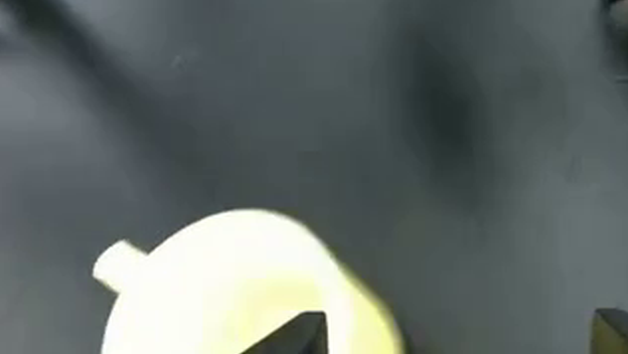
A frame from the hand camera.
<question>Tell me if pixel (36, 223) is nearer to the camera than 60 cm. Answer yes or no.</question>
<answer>Yes</answer>
